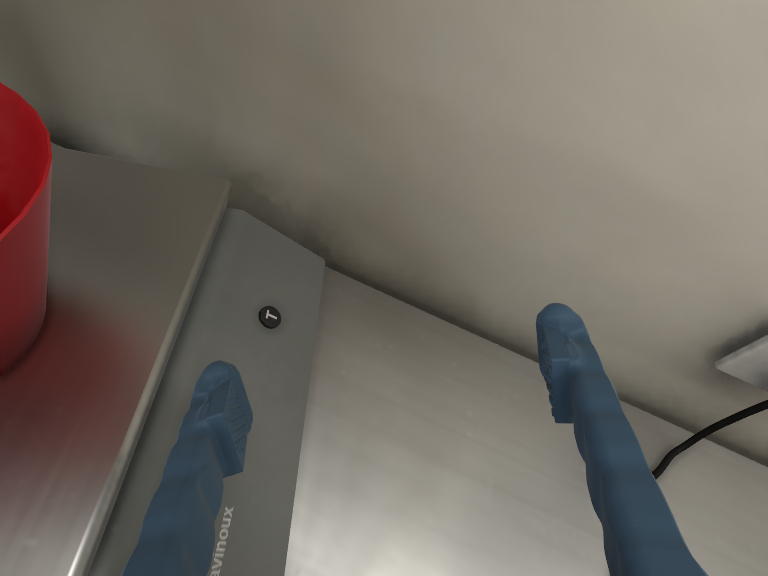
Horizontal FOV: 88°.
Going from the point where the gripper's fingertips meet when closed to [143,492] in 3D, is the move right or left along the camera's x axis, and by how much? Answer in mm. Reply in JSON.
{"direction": "left", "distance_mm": 124}

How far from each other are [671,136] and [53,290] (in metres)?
0.38

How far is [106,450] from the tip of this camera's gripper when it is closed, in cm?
14.4

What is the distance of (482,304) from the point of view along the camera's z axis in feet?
1.33

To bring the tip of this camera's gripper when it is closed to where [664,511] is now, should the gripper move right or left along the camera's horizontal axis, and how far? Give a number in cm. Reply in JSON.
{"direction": "right", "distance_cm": 5.1}

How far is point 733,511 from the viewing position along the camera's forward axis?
14.67 inches

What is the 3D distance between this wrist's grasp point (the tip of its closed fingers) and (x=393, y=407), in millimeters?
193

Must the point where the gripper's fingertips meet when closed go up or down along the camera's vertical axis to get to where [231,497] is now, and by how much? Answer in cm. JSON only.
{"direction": "down", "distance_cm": 8.7}

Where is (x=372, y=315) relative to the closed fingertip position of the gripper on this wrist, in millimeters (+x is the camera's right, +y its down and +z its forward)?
(-14, -5, 232)

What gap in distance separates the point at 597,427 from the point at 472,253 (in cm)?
27.4

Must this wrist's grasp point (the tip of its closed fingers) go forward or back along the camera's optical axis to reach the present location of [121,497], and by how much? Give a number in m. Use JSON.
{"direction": "forward", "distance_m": 0.026}

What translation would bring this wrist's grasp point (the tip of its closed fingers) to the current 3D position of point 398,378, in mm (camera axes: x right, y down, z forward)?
(11, 51, 197)

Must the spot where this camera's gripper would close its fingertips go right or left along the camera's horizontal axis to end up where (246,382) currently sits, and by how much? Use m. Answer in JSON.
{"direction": "left", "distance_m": 0.094}

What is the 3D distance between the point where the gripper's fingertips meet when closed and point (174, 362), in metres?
0.15

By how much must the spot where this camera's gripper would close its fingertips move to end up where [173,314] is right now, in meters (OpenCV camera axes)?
(-0.130, -0.017, 0.069)

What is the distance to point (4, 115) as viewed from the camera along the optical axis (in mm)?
187

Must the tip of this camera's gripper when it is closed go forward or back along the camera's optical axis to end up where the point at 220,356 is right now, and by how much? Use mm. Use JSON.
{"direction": "forward", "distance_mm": 89}

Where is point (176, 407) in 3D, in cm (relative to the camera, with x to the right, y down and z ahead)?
(-11.9, 6.9, 23.0)

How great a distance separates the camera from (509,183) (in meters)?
0.30

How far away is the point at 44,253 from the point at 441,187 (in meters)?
0.26
